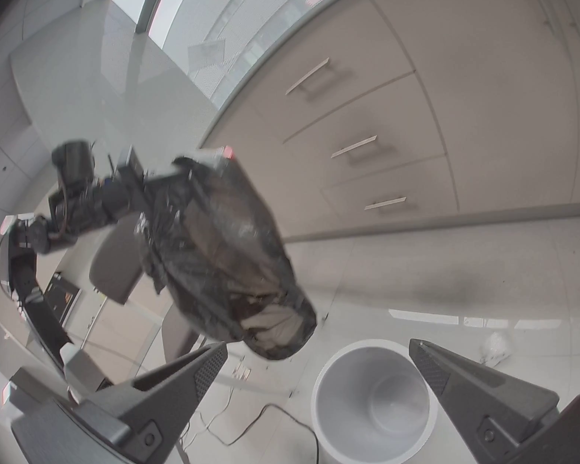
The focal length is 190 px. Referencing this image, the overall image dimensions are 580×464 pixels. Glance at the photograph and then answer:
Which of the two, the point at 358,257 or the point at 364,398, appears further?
the point at 358,257

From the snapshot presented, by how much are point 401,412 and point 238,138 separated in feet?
3.352

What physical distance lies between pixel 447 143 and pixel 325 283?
70.0 centimetres

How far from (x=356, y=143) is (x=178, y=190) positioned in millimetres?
472

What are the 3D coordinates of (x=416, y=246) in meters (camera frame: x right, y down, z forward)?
(0.480, 0.048, 0.636)

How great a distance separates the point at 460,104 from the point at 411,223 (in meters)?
0.488

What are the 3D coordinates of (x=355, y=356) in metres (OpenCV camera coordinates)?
(0.128, 0.251, 0.327)

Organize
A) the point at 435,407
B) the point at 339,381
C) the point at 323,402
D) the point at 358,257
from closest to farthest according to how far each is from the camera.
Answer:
1. the point at 435,407
2. the point at 323,402
3. the point at 339,381
4. the point at 358,257

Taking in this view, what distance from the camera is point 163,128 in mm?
1060

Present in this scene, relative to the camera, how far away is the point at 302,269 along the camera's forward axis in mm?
1016

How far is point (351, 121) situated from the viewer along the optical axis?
0.460 metres

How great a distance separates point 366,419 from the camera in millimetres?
328

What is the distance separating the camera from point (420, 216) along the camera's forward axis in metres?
0.569

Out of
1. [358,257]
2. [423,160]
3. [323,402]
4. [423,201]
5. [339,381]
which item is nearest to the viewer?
[323,402]

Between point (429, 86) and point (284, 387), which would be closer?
point (429, 86)

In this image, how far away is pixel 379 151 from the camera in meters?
0.483

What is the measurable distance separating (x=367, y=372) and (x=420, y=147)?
1.925 ft

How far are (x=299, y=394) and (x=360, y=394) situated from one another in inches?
10.64

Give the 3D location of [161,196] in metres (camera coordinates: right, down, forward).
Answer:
(-0.164, -0.047, 0.221)

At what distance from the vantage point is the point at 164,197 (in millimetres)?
223

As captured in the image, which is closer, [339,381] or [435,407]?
[435,407]

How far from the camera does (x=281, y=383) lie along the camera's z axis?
2.000 ft

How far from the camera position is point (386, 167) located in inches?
20.16
